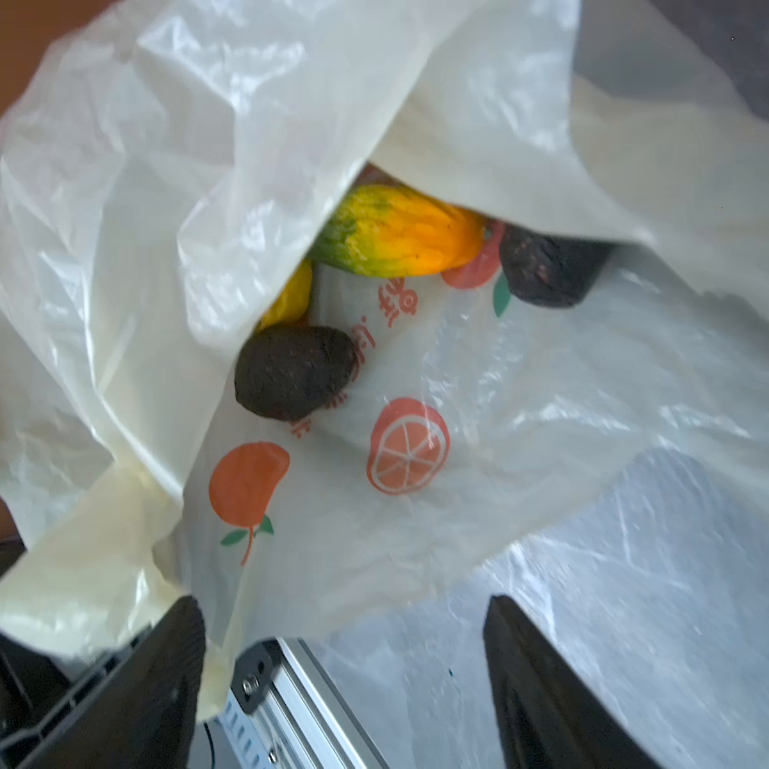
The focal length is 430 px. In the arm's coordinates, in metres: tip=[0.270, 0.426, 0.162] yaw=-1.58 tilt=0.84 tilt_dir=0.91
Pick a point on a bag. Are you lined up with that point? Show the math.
Bag: pixel (482, 466)
Where the gripper would land, going straight down: (547, 488)
Gap right in the picture ≈ -0.032 m
Gap up in the picture ≈ 0.006 m
Picture right, in the arm's axes = (cos(yaw), sin(yaw)) = (cos(-1.58), sin(-1.58)) = (-0.009, -1.000)
Picture up, in the arm's axes = (-sin(yaw), cos(yaw)) = (1.000, -0.009)
Move = gap right × picture right + gap up × picture up = -0.032 × (-0.009, -1.000) + 0.006 × (1.000, -0.009) = (0.006, 0.032) m
Goal = tip + move = (0.270, 0.426) + (0.006, 0.032) = (0.276, 0.458) m
Length of the move = √(0.006² + 0.032²) = 0.033 m
Lined up (within 0.02 m)? 0.033 ≥ 0.02, so no
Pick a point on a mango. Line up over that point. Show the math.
Mango: pixel (398, 232)
Where the gripper would land, going straight down: (547, 488)
Gap right in the picture ≈ -0.053 m
Gap up in the picture ≈ 0.114 m
Picture right, in the arm's axes = (cos(yaw), sin(yaw)) = (cos(-1.58), sin(-1.58)) = (-0.009, -1.000)
Picture up, in the arm's axes = (-sin(yaw), cos(yaw)) = (1.000, -0.009)
Move = gap right × picture right + gap up × picture up = -0.053 × (-0.009, -1.000) + 0.114 × (1.000, -0.009) = (0.114, 0.052) m
Goal = tip + move = (0.270, 0.426) + (0.114, 0.052) = (0.384, 0.478) m
Length of the move = √(0.114² + 0.052²) = 0.125 m
Lined up already (within 0.02 m)? 0.125 ≥ 0.02, so no
